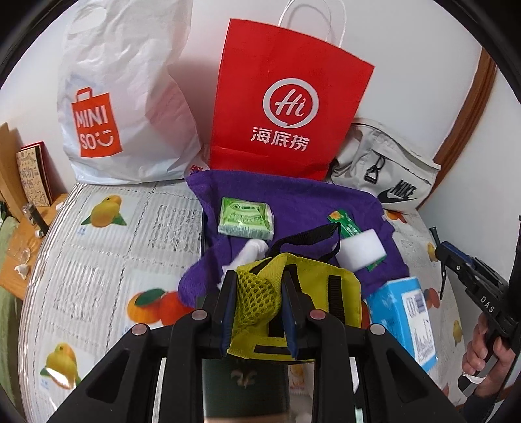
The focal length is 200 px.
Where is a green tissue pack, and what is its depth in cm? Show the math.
Location: (246, 219)
Edges: (219, 215), (273, 223)
Span in the image = √((273 − 219)² + (223 − 215)²) = 55 px
True span ≈ 7.2 cm
Distance from the camera = focal length × true span / span in the image = 200 × 7.2 / 55 = 26.2 cm
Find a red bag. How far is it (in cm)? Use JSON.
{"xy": [290, 91], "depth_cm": 24.2}
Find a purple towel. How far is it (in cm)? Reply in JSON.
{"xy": [301, 204], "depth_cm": 34.6}
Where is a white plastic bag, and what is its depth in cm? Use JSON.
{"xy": [125, 118], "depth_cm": 17.3}
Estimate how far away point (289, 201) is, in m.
0.343
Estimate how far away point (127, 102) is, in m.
0.159
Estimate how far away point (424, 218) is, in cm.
56.5
